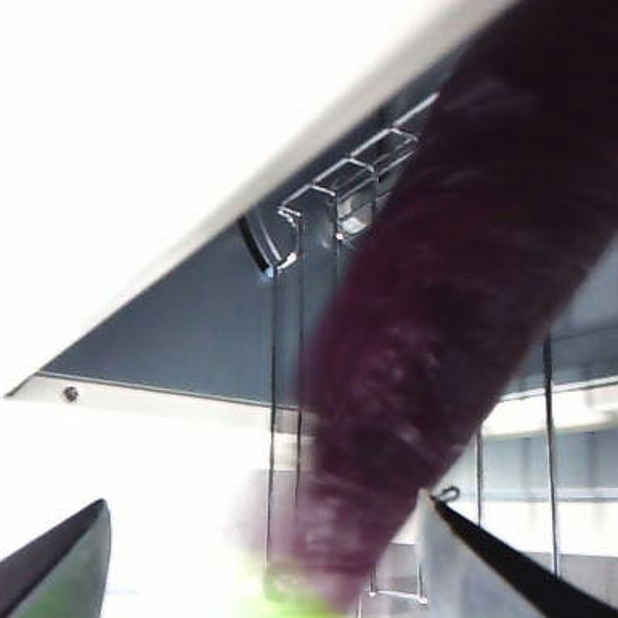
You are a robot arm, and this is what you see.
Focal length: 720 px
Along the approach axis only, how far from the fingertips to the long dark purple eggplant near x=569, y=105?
It's 2.2 centimetres.
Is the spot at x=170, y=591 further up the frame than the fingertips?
No.
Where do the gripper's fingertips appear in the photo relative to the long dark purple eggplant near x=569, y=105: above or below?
The gripper's fingertips appear below the long dark purple eggplant near x=569, y=105 in the photo.
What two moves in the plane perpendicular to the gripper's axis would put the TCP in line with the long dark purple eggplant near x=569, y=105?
Move the gripper 5.2 centimetres right and 7.1 centimetres up.
